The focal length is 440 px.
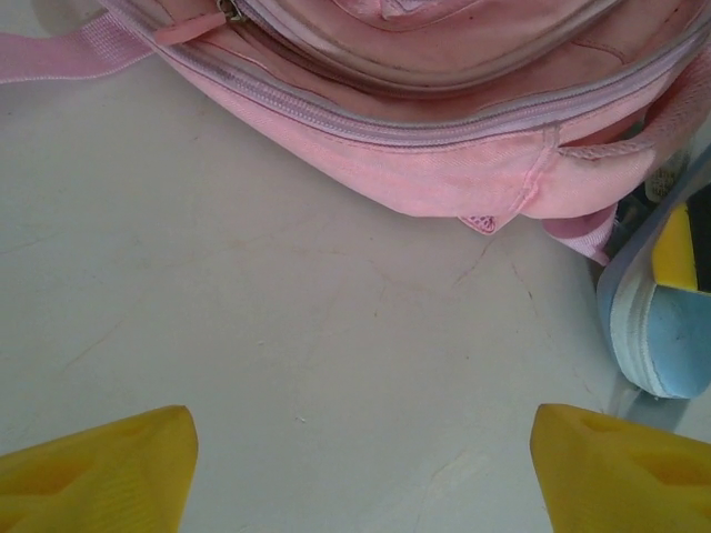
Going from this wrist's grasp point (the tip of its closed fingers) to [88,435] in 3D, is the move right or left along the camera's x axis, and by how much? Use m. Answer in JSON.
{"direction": "left", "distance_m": 0.049}

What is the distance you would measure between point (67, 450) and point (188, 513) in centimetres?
10.5

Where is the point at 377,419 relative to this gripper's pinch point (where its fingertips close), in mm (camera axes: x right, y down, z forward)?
(8, 31, 94)

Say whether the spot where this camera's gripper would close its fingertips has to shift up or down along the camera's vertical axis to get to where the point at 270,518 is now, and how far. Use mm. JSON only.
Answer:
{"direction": "down", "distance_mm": 62}

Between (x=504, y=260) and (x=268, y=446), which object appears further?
(x=504, y=260)

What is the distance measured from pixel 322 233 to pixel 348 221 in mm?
14

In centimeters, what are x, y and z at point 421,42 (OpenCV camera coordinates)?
(2.6, -8.8, 17.2)

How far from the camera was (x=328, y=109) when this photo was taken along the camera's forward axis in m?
0.150

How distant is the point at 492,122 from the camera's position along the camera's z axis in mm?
159

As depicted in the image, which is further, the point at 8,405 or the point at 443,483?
the point at 443,483

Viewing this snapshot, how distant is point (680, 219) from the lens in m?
0.166

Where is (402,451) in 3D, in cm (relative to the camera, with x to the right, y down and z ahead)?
(2.0, 8.0, 18.8)

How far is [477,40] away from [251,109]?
95 millimetres

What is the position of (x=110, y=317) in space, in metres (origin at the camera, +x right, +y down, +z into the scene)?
(-0.093, 0.019, 0.164)

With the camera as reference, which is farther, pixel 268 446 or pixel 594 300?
pixel 594 300

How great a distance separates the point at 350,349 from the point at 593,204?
5.00 inches

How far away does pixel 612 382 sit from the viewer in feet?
0.765

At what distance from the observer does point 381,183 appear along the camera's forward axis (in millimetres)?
178

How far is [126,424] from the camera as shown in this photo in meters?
0.083

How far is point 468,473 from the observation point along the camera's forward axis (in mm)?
196

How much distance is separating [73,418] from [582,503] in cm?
16.0

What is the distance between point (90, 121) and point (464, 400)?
0.664 feet

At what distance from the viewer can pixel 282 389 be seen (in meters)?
0.178

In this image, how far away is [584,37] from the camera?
194mm

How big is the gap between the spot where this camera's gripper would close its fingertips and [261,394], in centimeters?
9.2
